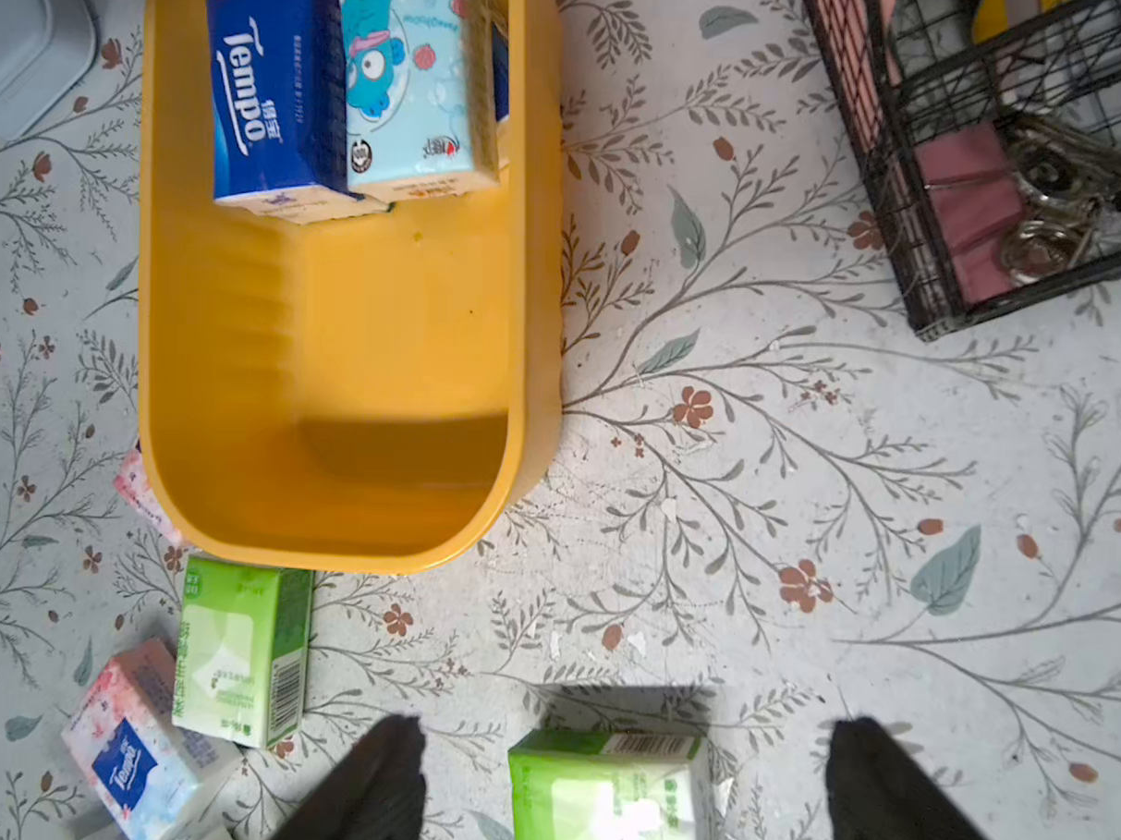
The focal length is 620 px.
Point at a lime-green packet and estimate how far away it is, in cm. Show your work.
Pixel: (607, 821)
Edges: (513, 819), (714, 825)
Size in pixels = √((714 − 513)² + (825 − 819)²) = 201 px
Actual size ≈ 7.6 cm
Depth = focal length × actual size / size in pixels = 620 × 7.6 / 201 = 23.4 cm
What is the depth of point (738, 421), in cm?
24.7
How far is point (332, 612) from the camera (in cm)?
29.7
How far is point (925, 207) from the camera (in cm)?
16.2
